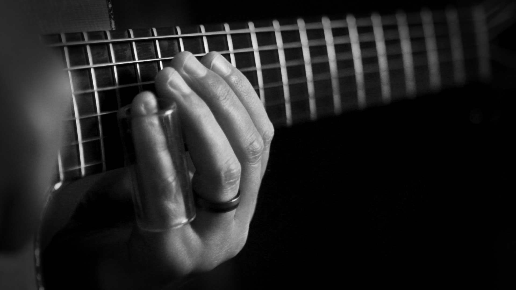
For this image, determine the depth of the black ring located at (217, 205).
A: 9.8 inches B: 4.8 inches
=> A: 9.8 inches
Looking at this picture, how long is the black ring located at (217, 205)?
=> 0.8 inches
